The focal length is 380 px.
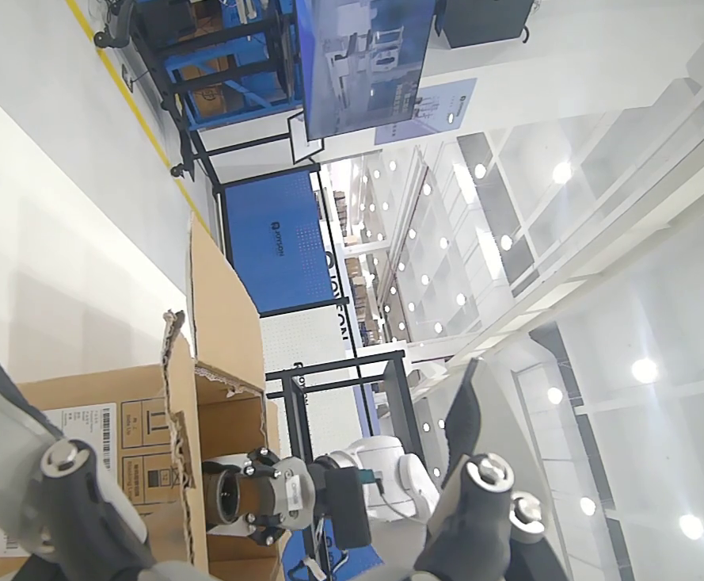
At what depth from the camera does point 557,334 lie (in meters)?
6.18

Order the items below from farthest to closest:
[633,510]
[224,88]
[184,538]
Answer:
[633,510] > [224,88] > [184,538]

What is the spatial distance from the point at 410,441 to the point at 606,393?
5638mm

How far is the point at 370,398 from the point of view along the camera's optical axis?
3330mm

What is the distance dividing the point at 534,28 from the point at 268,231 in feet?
9.48

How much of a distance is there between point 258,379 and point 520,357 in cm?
615.8

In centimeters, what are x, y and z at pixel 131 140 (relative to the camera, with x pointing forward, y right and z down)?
(209.6, -125.2, -87.0)

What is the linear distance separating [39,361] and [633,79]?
5.25 metres

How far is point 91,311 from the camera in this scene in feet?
1.27

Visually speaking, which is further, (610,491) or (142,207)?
(610,491)

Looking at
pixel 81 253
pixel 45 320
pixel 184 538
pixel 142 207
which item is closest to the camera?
pixel 184 538

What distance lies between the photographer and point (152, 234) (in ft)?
7.08

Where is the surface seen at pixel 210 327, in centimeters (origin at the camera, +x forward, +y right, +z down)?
(29.4, -11.4, 2.9)

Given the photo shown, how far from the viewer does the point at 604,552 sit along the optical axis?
16.558ft

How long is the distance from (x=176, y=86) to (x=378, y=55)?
1.34 m

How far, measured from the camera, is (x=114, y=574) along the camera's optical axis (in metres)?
0.05

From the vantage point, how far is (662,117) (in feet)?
16.53

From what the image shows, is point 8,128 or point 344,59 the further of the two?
point 344,59

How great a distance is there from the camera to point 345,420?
10.571ft

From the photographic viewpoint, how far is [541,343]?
6.14 metres

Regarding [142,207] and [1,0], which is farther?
[142,207]

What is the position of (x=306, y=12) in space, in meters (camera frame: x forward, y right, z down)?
(2.270, -0.259, -1.546)

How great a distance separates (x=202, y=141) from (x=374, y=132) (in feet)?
5.31
